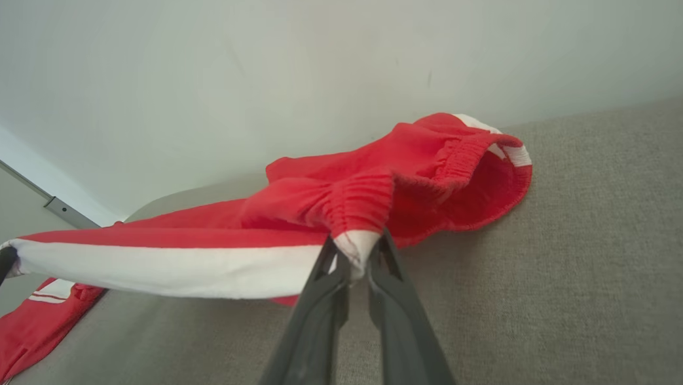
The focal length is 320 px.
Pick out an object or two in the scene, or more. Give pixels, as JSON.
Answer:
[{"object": "gathered waistband", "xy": [345, 203]}]

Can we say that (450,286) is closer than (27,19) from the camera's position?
Yes

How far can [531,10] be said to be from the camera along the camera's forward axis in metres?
0.325

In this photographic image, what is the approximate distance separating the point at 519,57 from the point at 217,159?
550mm

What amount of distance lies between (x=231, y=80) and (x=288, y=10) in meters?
0.159

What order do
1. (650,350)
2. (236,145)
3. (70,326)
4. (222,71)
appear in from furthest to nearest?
(236,145)
(222,71)
(70,326)
(650,350)

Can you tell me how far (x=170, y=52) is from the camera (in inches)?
20.71

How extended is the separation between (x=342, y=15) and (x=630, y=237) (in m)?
0.378

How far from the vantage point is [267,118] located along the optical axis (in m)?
0.559

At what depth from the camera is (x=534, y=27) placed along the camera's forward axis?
0.335 m

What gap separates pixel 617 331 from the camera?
10.4 cm

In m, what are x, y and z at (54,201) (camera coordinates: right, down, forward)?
(-0.853, 0.029, 1.008)

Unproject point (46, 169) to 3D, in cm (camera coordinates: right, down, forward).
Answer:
(-79.2, -6.0, 91.9)

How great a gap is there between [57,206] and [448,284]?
124.4cm

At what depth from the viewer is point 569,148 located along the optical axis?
0.173m

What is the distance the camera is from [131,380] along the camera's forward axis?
23.7 centimetres

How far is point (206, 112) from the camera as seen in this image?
59.3 cm

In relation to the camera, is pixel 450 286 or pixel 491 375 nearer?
pixel 491 375
